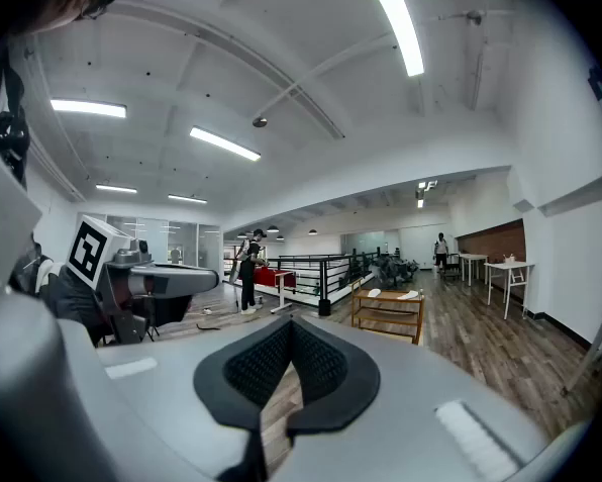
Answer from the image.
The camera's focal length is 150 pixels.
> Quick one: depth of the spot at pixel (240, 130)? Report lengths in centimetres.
260.8 centimetres.
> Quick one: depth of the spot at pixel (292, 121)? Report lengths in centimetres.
249.9 centimetres.
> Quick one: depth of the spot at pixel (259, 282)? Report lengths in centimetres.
279.0 centimetres.
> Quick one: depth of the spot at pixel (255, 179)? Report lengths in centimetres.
457.5 centimetres.
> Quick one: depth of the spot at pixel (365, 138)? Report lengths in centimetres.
241.0 centimetres.
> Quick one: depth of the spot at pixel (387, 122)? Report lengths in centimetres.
210.9 centimetres.
